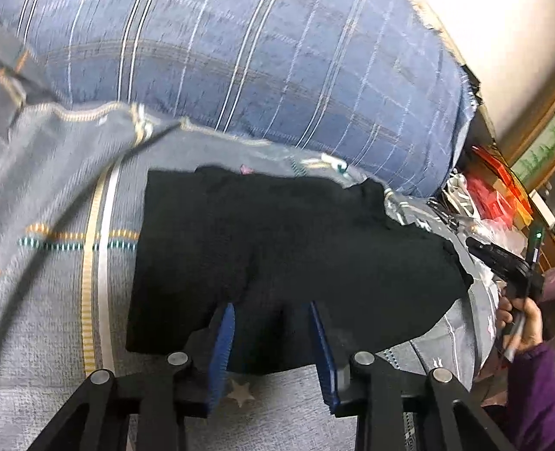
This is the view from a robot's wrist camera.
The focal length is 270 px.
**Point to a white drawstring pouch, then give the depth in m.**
I can't tell, because I don't see any white drawstring pouch.

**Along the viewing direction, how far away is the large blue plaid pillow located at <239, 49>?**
0.301 meters

